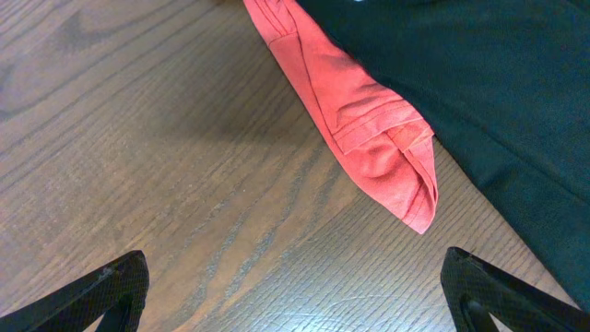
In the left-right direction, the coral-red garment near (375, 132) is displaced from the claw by 5.8 cm right.
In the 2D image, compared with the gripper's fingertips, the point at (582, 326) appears lower.
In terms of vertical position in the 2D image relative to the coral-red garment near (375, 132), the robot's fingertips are further down.
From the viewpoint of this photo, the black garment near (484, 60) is 22.7 cm away.
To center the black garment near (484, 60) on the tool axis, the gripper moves 14.6 cm right and 5.0 cm up.
